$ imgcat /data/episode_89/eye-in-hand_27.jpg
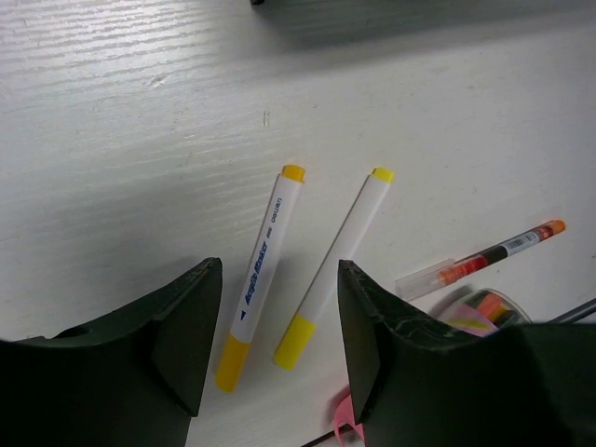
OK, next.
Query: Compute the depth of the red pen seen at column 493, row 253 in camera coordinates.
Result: 24.3 centimetres or so.
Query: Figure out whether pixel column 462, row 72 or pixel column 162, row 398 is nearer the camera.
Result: Pixel column 162, row 398, I think.
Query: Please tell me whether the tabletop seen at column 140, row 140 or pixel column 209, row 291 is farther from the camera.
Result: The tabletop seen at column 140, row 140, it's more distant.
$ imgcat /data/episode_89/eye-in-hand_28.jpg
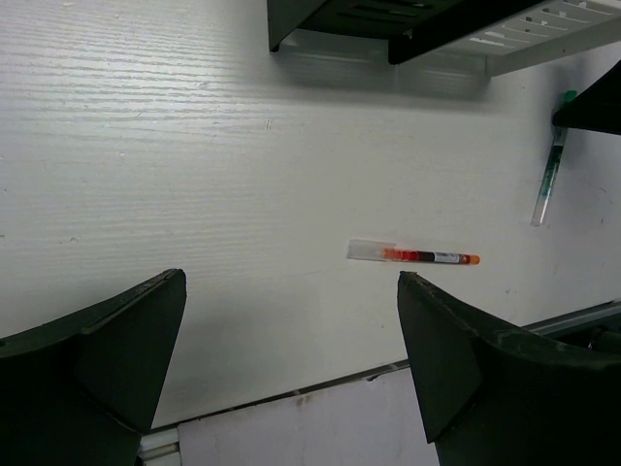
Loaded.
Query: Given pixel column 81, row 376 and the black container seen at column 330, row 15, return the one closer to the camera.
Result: It's pixel column 81, row 376.
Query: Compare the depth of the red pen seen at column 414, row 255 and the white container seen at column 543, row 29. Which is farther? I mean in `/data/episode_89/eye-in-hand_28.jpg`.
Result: I think the red pen.
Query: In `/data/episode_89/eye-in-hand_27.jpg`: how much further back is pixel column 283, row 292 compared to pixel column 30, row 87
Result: Estimated 6.2 centimetres.
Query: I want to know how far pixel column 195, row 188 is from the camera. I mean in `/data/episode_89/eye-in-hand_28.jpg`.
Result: It's 24.8 centimetres away.
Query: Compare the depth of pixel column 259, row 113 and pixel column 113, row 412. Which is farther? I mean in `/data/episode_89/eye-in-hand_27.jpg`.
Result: Pixel column 259, row 113 sits farther back.
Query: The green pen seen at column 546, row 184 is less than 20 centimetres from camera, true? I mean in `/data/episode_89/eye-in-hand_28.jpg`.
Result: no
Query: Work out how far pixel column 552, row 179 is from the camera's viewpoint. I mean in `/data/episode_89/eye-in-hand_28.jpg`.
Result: Around 39.3 centimetres.
